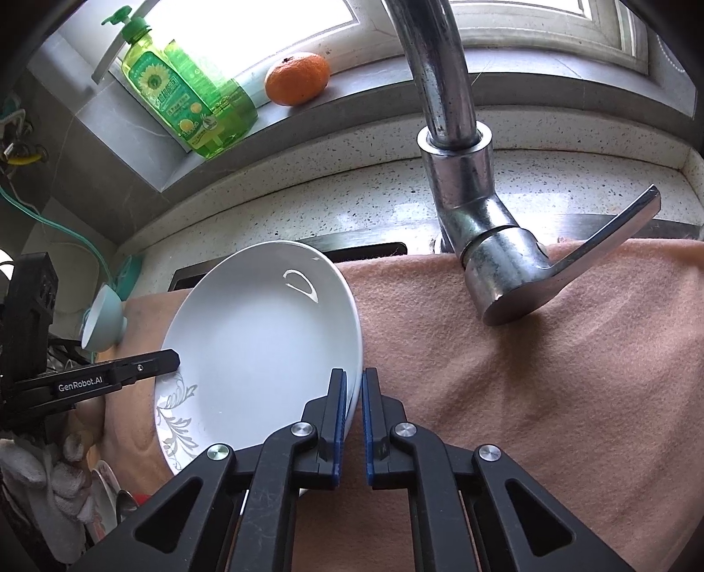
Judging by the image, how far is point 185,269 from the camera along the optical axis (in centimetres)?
34.5

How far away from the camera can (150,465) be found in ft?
0.594

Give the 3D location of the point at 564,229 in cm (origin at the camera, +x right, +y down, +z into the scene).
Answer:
(16.2, -5.9, 15.7)

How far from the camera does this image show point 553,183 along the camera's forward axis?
0.581 ft

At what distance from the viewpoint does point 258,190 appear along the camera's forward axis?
0.322 m

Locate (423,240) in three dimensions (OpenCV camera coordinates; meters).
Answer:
(0.055, -0.051, 0.203)

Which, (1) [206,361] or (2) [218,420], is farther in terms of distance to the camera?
(1) [206,361]

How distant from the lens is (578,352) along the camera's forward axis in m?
0.098

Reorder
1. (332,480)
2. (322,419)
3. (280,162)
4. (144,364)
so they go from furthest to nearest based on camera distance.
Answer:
(280,162), (144,364), (322,419), (332,480)

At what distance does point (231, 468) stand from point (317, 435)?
30 millimetres

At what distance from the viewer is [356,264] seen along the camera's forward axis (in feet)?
0.569

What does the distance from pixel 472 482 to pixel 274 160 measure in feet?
1.087

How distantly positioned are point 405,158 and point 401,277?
0.172 meters

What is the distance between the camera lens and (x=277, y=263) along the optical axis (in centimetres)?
18.0

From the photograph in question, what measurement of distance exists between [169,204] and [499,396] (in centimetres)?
52.0

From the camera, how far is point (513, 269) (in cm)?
9.4

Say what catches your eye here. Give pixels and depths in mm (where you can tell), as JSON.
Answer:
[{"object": "plate", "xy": [263, 343], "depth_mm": 180}, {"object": "green soap bottle", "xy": [185, 97]}, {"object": "pale teal bowl", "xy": [104, 324]}, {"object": "chrome faucet", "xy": [462, 175], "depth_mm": 107}, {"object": "orange", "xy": [297, 78], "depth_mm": 194}]
